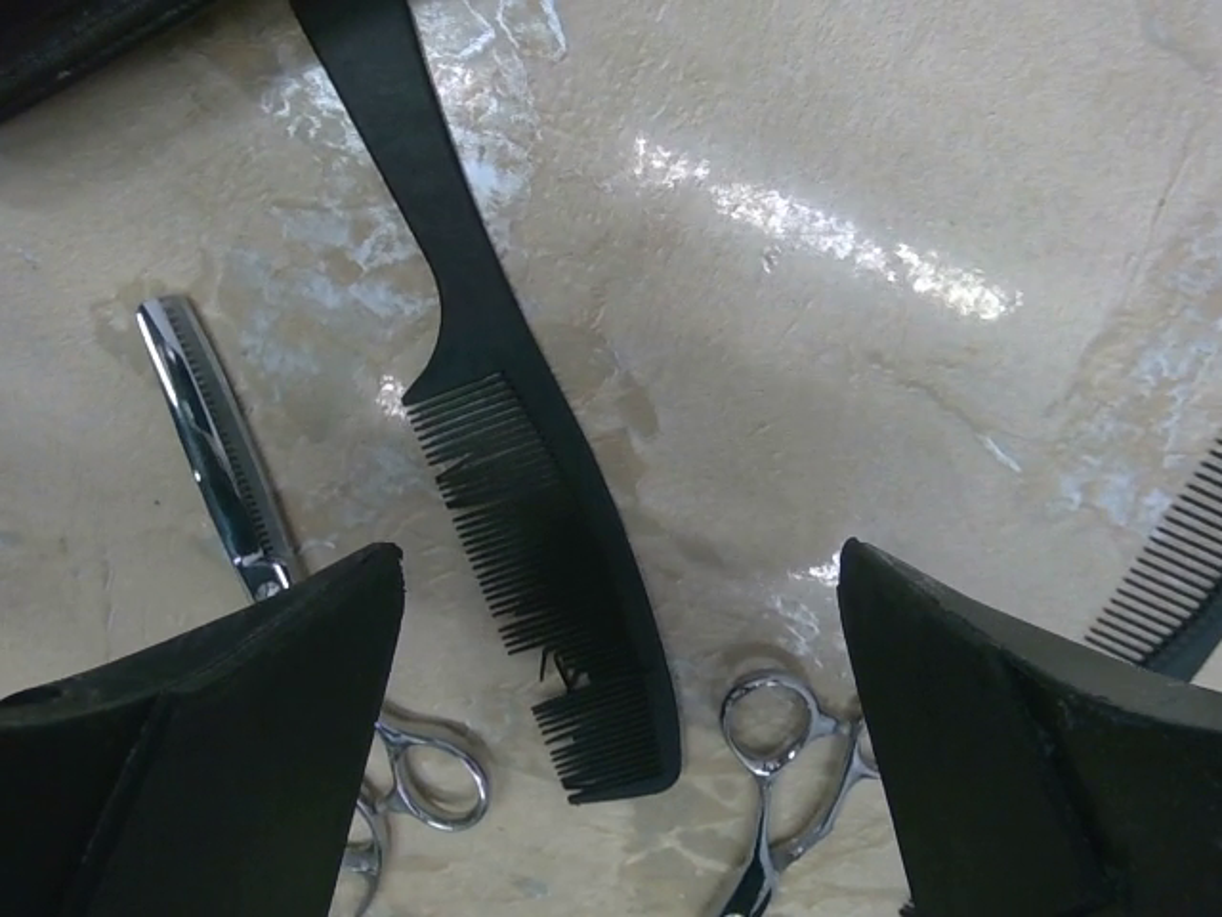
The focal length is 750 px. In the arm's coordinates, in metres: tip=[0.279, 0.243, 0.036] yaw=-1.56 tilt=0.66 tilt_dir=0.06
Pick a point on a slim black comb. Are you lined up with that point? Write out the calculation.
Slim black comb: pixel (518, 480)
Where the gripper would land if lowered straight down: (624, 524)
Gap right in the picture ≈ -0.024 m
Gap up in the picture ≈ 0.010 m
Picture right, in the arm's axes = (cos(yaw), sin(yaw)) = (cos(-1.56), sin(-1.56)) = (0.011, -1.000)
Picture up, in the arm's axes = (-sin(yaw), cos(yaw)) = (1.000, 0.011)
Move = gap right × picture right + gap up × picture up = -0.024 × (0.011, -1.000) + 0.010 × (1.000, 0.011) = (0.010, 0.024) m
Target = tip + move = (0.279, 0.243) + (0.010, 0.024) = (0.289, 0.267) m
Length of the move = √(0.010² + 0.024²) = 0.026 m
Lined up (within 0.02 m)? 0.026 ≥ 0.02, so no
